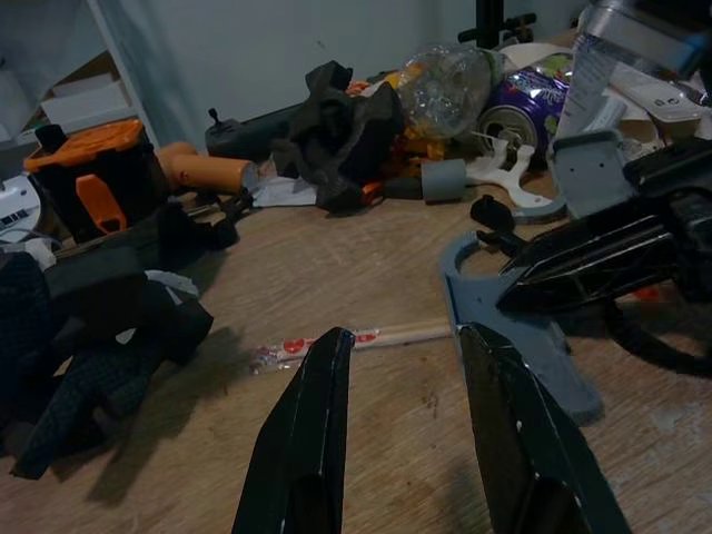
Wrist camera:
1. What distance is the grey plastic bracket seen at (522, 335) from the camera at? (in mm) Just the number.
213
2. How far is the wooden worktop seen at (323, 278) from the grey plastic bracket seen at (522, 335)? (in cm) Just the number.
12.5
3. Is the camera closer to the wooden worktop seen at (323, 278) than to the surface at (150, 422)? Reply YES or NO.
NO
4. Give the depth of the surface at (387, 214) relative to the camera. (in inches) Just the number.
13.2
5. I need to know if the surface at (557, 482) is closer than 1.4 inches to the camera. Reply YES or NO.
NO
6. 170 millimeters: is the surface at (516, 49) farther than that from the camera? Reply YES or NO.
YES
